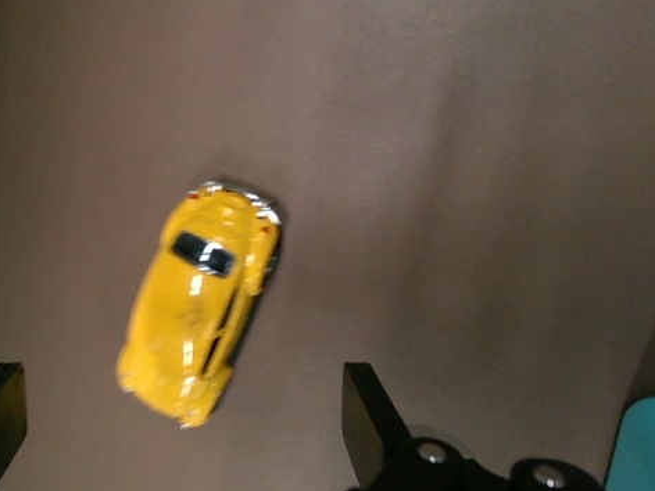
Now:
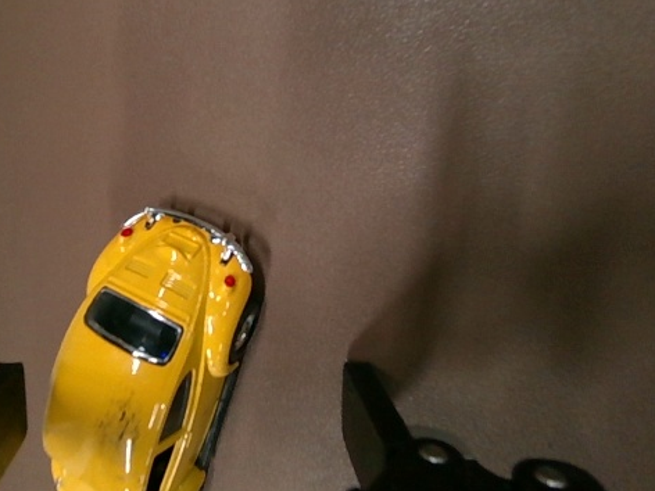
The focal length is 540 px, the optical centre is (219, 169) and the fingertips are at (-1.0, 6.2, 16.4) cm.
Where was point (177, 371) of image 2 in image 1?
[230, 285]
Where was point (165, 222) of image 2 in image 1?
[219, 191]
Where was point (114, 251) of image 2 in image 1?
[184, 209]
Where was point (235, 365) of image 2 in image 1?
[262, 289]
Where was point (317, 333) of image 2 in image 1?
[319, 269]
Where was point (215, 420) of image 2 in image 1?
[241, 332]
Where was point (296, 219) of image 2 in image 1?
[312, 192]
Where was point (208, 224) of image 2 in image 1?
[248, 193]
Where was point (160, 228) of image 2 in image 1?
[216, 194]
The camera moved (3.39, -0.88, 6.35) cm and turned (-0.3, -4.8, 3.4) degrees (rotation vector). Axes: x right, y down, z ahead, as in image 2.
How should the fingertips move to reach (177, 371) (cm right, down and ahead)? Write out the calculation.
Same point in image 1: (230, 285)
Lens distortion: small
With the camera's turn undone = (230, 285) rotated by (0.3, 4.8, -3.4) degrees = (282, 280)
Parallax in x = 282 − 177 = 105 px
Pixels from centre = 282 − 219 = 63 px
Depth = (focal length × move right − pixels from centre × move ahead) / parallax = (540 × 3.39 − 63 × 6.35) / 105 = (1830.6 − 400.05) / 105 = 1430.55 / 105 = 13.6 cm
Right of the camera = (x − centre x) × depth / focal length = (177 − 219) × 13.6 / 540 = -1.1 cm
Down from the camera = (y − centre y) × depth / focal length = (371 − 169) × 13.6 / 540 = 5.1 cm
From the fingertips = (right, down, depth) − fingertips = (-1.1, 5.1, 13.6) − (-1.0, 6.2, 16.4) = (-0.1, -1.1, -2.8) cm
Between the fingers? maybe
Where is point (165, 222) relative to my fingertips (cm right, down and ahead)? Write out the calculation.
Same point in image 1: (219, 191)
Lens distortion: small
With the camera's turn undone = (219, 191) rotated by (0.3, 4.8, -3.4) degrees = (266, 187)
Parallax in x = 266 − 165 = 101 px
Pixels from centre = 266 − 219 = 47 px
Depth = (focal length × move right − pixels from centre × move ahead) / parallax = (540 × 3.39 − 47 × 6.35) / 101 = (1830.6 − 298.45) / 101 = 1532.15 / 101 = 15.2 cm
Right of the camera = (x − centre x) × depth / focal length = (165 − 219) × 15.2 / 540 = -1.5 cm
Down from the camera = (y − centre y) × depth / focal length = (222 − 169) × 15.2 / 540 = 1.5 cm
From the fingertips = (right, down, depth) − fingertips = (-1.5, 1.5, 15.2) − (-1.0, 6.2, 16.4) = (-0.5, -4.7, -1.2) cm
Between the fingers? no
